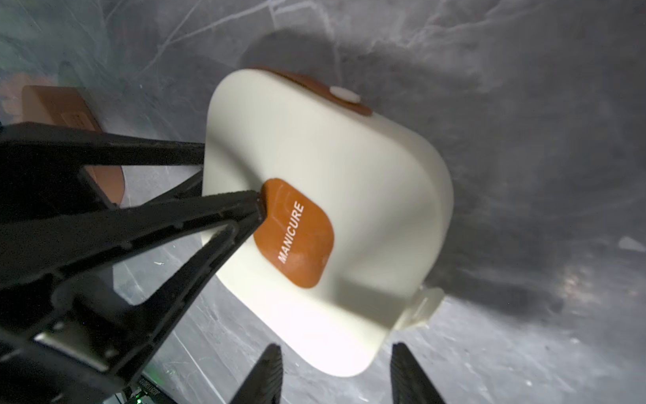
> please estimate depth for the spot at pixel (280, 174)
[A] 10 cm
[B] 16 cm
A
> How far away from the viewer does the label @ (294, 232) sit?
[A] 7 cm
[B] 11 cm
B
> Tell me the distance from the viewpoint to the spot at pixel (267, 83).
[A] 21 cm
[B] 10 cm
B
